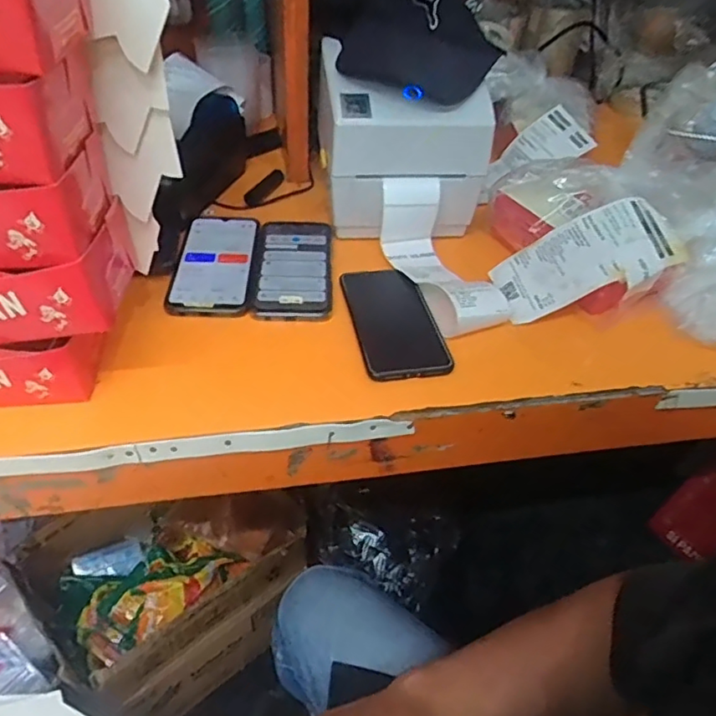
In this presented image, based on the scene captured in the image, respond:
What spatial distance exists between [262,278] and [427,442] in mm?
242

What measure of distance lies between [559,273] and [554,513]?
748 mm

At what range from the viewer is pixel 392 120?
60.0cm

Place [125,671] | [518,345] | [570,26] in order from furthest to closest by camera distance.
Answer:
[570,26] > [125,671] > [518,345]

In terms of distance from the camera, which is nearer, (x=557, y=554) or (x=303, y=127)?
(x=303, y=127)

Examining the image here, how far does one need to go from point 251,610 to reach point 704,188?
0.823 m

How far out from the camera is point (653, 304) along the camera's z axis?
0.603 metres

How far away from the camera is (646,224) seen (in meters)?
0.573

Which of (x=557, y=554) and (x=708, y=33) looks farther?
(x=557, y=554)

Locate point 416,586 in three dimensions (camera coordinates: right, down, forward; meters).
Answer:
(0.098, 0.381, 0.979)

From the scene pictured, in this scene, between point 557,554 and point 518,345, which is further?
point 557,554

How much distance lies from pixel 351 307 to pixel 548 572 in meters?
0.861

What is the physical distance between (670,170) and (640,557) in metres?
0.875

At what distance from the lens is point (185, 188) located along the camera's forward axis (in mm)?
679

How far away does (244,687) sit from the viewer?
979 mm

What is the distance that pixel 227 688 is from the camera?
0.974 metres

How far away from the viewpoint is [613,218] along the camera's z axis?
0.576 meters

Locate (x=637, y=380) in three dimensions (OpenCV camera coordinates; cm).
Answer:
(25.0, 2.0, 52.6)

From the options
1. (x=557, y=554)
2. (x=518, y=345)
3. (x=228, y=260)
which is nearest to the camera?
(x=518, y=345)

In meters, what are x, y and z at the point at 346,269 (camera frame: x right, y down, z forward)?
(-0.012, -0.098, 0.650)

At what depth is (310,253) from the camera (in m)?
0.649

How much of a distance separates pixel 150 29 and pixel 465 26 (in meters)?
0.326

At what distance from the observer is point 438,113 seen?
0.599m
